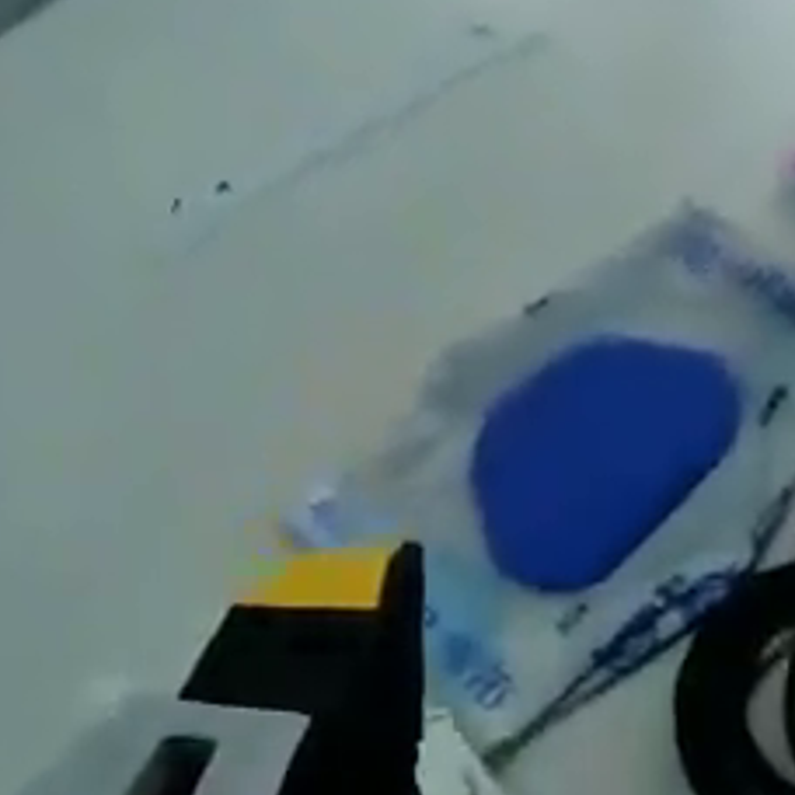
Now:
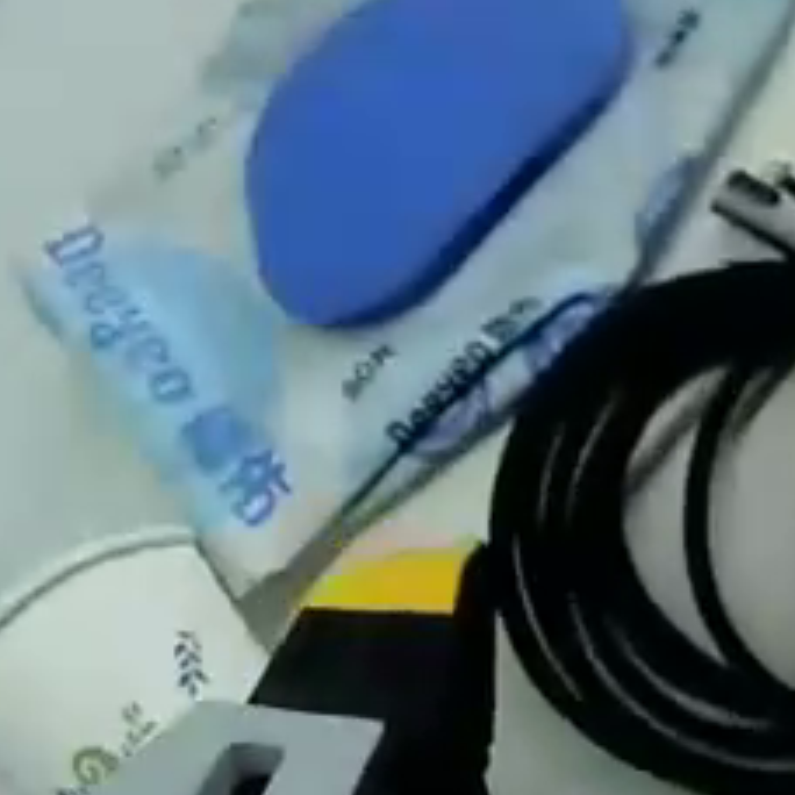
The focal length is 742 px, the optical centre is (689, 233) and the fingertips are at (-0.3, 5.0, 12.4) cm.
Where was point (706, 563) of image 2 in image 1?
out of view
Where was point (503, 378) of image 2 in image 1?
[666, 623]
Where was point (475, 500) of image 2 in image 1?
[654, 695]
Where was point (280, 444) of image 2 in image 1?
[507, 659]
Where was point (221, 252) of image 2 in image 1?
[454, 530]
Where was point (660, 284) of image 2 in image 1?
[768, 569]
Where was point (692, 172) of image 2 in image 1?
[786, 499]
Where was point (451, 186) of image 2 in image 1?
[628, 501]
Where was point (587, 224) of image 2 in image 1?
[719, 529]
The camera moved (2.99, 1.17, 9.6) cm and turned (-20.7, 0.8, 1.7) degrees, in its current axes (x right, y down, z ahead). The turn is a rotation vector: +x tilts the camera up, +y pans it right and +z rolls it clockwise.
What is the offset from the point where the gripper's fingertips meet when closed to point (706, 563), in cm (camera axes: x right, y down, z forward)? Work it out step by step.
In image 1: out of view, so can't triangulate
Depth ~ 13.0 cm
Right of the camera ~ 0.3 cm
Down from the camera ~ 6.2 cm
From the fingertips = (right, down, depth) - fingertips = (0.3, 6.2, 13.0) - (-0.3, 5.0, 12.4) = (0.6, 1.2, 0.6) cm
If I closed now, would that point be between the fingertips? maybe
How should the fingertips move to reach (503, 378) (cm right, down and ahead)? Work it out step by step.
In image 1: (666, 623)
Lens distortion: large, but it mostly cancels out here
With the camera's turn undone = (666, 623) rotated by (20.7, -0.8, -1.7) degrees = (665, 325)
Disparity in x = 665 - 503 = 162 px
Pixels from centre = 665 - 689 = -24 px
Depth = (focal length * move right - pixels from centre * move ahead) / disparity = (742 * 2.99 - (-24) * 9.6) / 162 = (2218.58 - (-230.4)) / 162 = 2448.98 / 162 = 15.1 cm
Right of the camera ~ -3.9 cm
Down from the camera ~ 3.1 cm
From the fingertips = (right, down, depth) - fingertips = (-3.9, 3.1, 15.1) - (-0.3, 5.0, 12.4) = (-3.6, -1.9, 2.7) cm
If I closed now, would that point be between the fingertips? no
